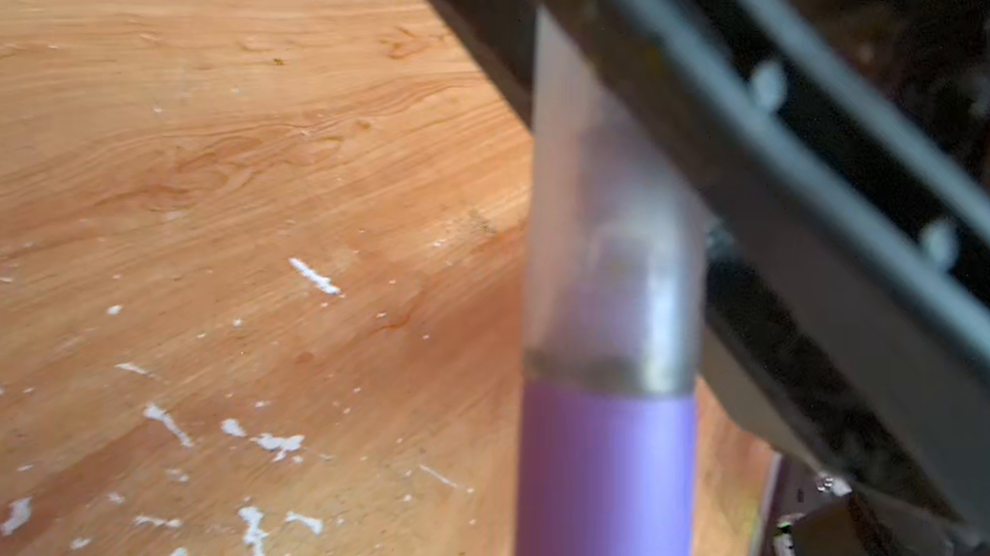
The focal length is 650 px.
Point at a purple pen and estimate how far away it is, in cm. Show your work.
Location: (601, 489)
Edges: (519, 439), (696, 447)
Span in the image = sqrt((696 - 519)**2 + (447 - 439)**2) = 177 px
Real span ~ 1.5 cm
Depth = focal length * real span / span in the image = 650 * 1.5 / 177 = 5.5 cm
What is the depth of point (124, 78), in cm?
33.9
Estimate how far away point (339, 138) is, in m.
0.42
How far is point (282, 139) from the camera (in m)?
0.38
